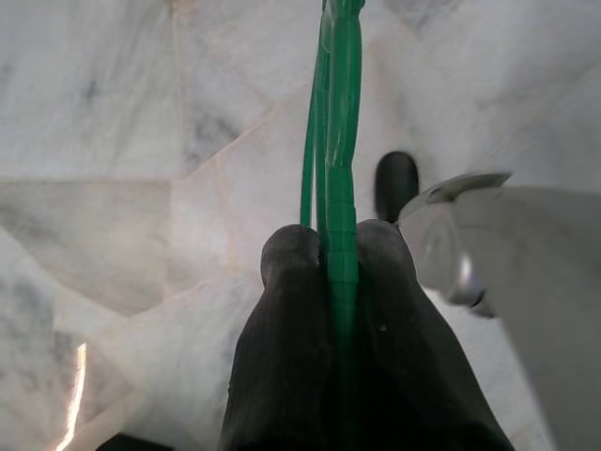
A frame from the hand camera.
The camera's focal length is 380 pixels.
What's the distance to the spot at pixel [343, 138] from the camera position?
78 millimetres
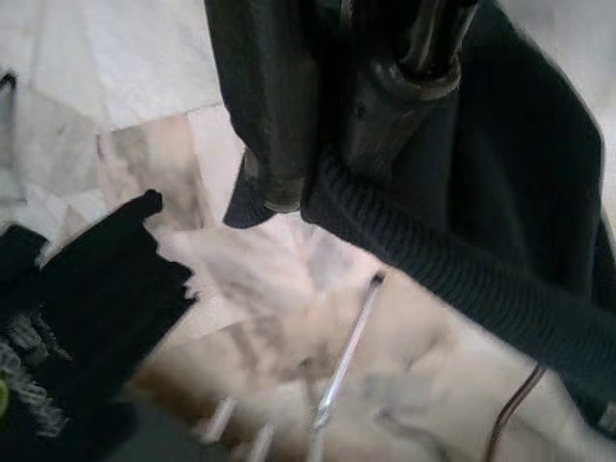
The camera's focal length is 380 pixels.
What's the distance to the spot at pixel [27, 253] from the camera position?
597 millimetres
